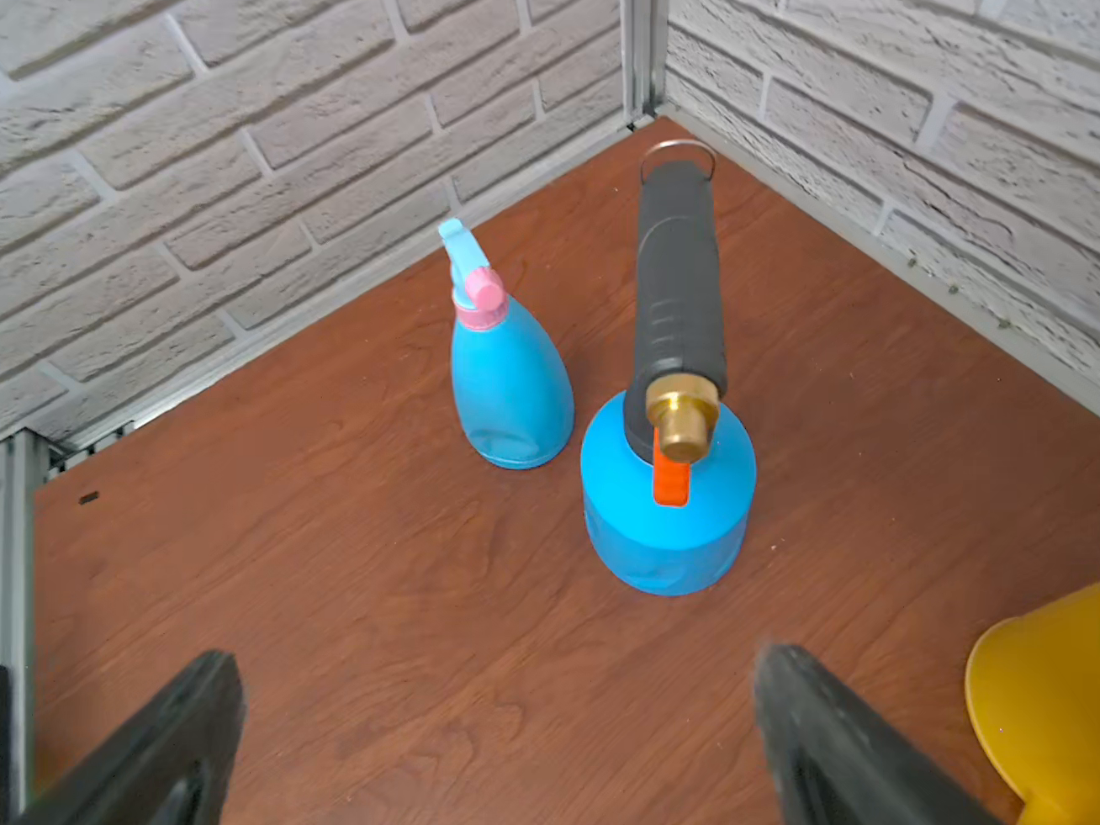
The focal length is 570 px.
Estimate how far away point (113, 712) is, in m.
0.389
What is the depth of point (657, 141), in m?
0.594
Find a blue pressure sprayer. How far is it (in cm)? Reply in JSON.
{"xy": [653, 528], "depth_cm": 28.5}
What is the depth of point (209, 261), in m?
0.539
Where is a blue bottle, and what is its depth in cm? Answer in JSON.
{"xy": [512, 388], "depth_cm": 35.6}
